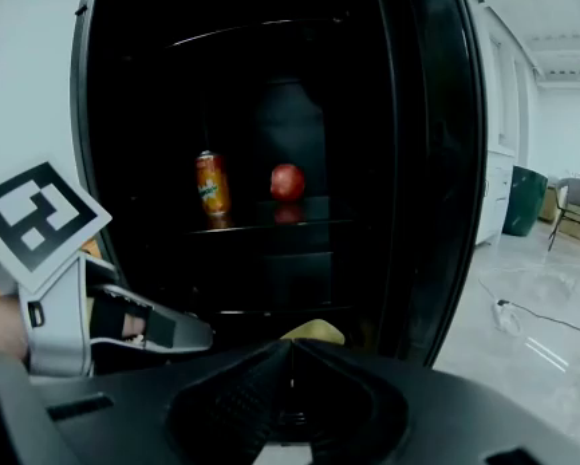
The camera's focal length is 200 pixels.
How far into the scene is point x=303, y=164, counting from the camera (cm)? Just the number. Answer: 45.5
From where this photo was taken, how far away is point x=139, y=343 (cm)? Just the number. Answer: 9.6
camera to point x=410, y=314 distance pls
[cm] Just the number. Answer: 16.9
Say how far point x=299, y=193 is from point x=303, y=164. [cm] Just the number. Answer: 8.3
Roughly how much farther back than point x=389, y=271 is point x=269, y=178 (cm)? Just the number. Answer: 27.1
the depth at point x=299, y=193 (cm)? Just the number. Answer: 42.2
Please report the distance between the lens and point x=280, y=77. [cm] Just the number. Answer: 39.3
